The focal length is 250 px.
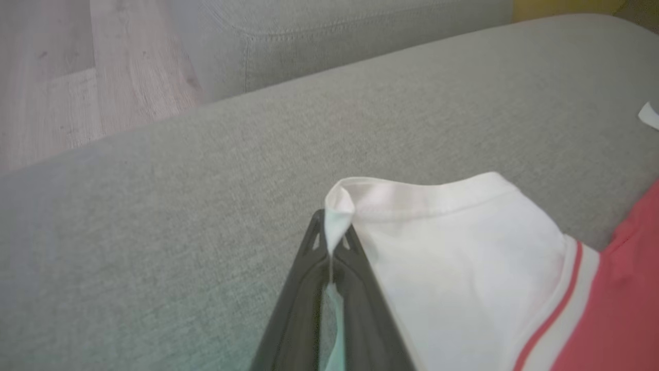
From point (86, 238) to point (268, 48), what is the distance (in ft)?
0.893

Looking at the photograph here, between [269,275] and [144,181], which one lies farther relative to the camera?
[144,181]

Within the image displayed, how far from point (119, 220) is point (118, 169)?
3.7 cm

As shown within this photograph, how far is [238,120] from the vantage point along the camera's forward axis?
0.560 feet

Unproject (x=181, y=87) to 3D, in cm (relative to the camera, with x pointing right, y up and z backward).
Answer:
(-41.8, 30.8, -69.7)

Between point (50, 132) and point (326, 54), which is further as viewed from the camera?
point (50, 132)

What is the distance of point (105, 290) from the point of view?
0.362ft

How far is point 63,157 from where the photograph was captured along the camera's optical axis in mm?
150

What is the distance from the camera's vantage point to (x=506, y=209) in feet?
0.457

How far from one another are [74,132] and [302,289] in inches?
33.35

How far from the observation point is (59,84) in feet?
2.185

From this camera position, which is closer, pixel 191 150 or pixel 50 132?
pixel 191 150

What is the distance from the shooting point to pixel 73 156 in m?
0.152

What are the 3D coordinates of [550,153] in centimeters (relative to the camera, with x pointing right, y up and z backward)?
(15.1, 2.9, -16.6)

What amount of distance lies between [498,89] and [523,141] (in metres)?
0.058

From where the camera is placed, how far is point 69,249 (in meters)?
0.119

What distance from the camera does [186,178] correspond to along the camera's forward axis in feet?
0.470

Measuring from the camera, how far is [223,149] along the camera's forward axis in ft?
0.511

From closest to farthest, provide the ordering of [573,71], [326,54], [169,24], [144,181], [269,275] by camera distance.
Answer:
1. [269,275]
2. [144,181]
3. [573,71]
4. [326,54]
5. [169,24]

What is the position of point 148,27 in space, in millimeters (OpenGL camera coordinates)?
(-611, 570, -812)

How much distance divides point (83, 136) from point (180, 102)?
24.5 cm

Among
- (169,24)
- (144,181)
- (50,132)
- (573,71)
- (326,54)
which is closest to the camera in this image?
(144,181)

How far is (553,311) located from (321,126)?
16.0 centimetres
